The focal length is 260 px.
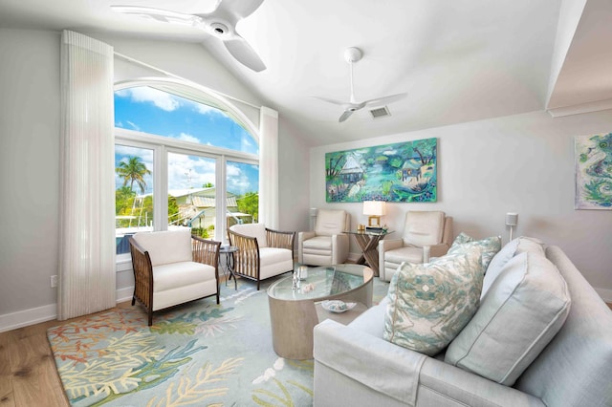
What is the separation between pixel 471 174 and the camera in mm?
3934

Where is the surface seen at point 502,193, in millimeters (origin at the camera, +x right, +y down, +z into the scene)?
(2826, -144, 3713)

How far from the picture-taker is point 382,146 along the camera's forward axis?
4656mm

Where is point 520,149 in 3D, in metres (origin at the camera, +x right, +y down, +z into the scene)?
(2.98, -0.75, 3.58)

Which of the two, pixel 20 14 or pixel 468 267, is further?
pixel 20 14

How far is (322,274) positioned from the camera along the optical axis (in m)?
2.71

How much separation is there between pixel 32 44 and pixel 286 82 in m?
2.77

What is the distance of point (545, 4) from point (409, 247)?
9.85 feet

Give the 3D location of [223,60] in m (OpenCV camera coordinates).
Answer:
(-1.23, -2.13, 3.84)

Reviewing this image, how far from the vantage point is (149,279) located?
2.36 meters

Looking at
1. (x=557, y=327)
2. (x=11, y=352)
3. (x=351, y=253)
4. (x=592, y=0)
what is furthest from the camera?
(x=351, y=253)

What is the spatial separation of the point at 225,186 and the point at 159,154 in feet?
3.52

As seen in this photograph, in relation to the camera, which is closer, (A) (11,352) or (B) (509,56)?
(A) (11,352)

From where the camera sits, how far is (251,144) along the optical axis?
4.61 m

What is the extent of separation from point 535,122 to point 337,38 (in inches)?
114

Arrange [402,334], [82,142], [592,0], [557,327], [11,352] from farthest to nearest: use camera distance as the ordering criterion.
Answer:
[82,142], [11,352], [592,0], [402,334], [557,327]

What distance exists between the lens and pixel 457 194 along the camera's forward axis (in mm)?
4043

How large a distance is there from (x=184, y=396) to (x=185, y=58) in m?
3.80

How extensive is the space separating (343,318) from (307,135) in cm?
421

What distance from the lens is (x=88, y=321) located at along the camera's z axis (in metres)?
2.48

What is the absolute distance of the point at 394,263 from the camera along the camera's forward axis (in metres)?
3.57

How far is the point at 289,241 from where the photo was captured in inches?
157

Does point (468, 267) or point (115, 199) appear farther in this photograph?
point (115, 199)
